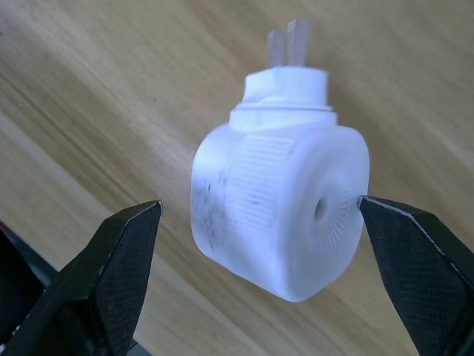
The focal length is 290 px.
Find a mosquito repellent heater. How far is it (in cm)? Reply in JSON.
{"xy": [278, 208], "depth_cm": 8.0}
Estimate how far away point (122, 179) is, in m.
0.15
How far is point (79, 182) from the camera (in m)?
0.15
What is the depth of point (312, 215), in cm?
8.8
